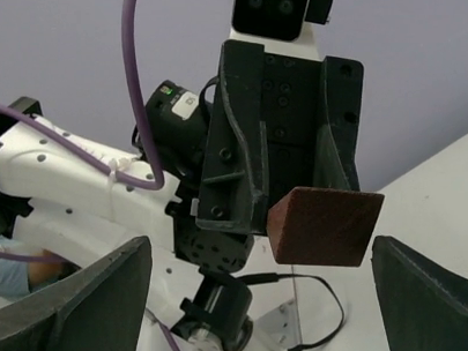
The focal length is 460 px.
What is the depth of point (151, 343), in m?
0.676
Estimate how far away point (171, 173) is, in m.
0.367
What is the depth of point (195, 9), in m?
0.638
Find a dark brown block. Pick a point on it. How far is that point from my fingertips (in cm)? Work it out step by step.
Where the fingertips would meet: pixel (266, 233), depth ≈ 14.9 cm
Dark brown block: pixel (319, 226), depth ≈ 13.9 cm
Forward = object depth − fingertip depth = 13.9 − 14.9 = -1.0 cm
Right of the fingertips ≈ 1.6 cm
Down from the fingertips ≈ -0.3 cm
Distance = √(forward² + right² + down²) = √((-1.0)² + 1.6² + (-0.3)²) = 1.9 cm
